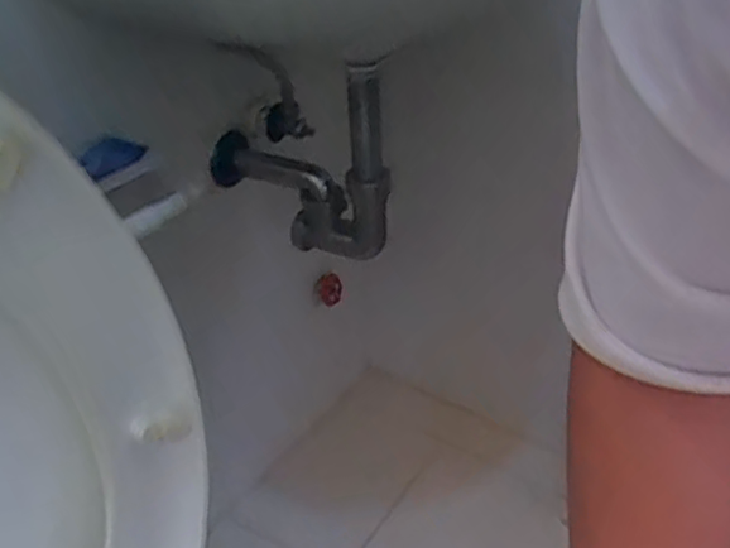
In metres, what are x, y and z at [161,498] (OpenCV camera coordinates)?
(-0.132, 0.145, 0.476)

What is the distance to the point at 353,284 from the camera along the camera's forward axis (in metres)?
1.11

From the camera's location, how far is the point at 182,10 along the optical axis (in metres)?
0.53

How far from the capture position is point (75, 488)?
441mm

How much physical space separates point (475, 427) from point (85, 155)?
2.765ft

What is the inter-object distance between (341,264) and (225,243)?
0.27 metres

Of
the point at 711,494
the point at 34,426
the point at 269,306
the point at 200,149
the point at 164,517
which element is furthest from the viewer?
the point at 269,306

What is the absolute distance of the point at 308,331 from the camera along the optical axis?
1.10 m

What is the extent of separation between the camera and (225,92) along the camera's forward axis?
74.9 cm

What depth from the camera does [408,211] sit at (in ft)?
2.79

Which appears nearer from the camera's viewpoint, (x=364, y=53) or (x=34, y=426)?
(x=34, y=426)

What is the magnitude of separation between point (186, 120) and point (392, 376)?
668 mm

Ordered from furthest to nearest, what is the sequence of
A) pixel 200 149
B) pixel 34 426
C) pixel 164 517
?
pixel 200 149 → pixel 164 517 → pixel 34 426

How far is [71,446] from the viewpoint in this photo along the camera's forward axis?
0.43 m

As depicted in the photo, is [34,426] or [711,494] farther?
[34,426]

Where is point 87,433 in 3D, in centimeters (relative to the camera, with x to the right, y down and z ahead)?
(-16.2, 9.4, 43.2)

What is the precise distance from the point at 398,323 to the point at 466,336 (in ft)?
0.45

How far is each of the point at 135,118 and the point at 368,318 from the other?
64.1 cm

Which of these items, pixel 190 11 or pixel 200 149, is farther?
pixel 200 149

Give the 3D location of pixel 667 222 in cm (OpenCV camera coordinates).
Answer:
(11.0, -1.9, 26.9)

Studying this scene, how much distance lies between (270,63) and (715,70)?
0.63 meters

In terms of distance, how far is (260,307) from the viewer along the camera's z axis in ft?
3.23

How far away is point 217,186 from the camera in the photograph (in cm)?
83.0
